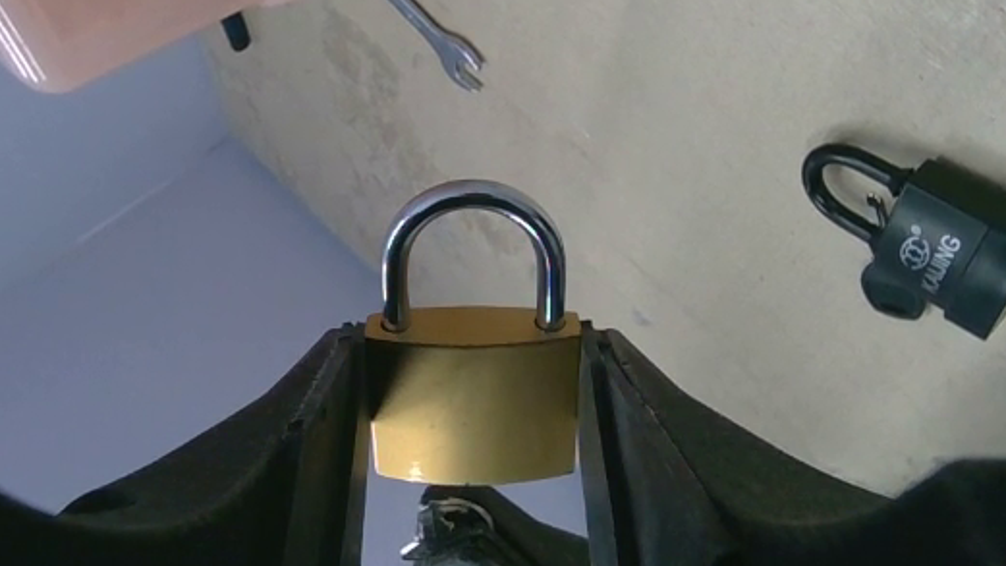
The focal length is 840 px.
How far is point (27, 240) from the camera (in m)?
0.868
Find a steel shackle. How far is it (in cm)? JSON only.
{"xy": [466, 194], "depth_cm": 13.7}
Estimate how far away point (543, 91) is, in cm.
45.9
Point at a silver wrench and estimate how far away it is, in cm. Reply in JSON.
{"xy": [460, 58], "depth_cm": 49.1}
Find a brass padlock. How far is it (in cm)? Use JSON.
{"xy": [472, 367], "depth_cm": 13.9}
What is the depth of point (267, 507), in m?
0.080
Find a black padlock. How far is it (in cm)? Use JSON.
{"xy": [960, 234], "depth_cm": 28.5}
